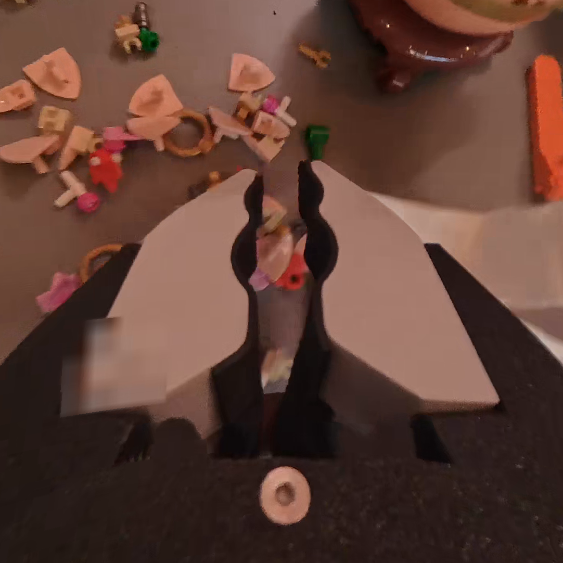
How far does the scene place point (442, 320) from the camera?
3.06 inches

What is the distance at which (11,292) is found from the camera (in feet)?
0.474

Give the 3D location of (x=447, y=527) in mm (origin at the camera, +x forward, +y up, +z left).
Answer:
(52, -26, -19)

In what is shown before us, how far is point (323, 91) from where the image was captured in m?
0.167

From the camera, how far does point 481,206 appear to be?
18.5cm

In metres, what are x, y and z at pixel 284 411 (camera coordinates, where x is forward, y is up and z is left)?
(0.163, -0.044, -0.002)

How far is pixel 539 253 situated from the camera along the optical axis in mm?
142

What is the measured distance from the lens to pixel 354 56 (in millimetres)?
170

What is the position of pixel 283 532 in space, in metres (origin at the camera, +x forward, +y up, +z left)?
(0.052, -0.027, 0.000)

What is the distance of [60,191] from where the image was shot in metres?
0.146

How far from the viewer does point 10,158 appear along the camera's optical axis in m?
0.134

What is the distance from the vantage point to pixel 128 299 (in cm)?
8.2
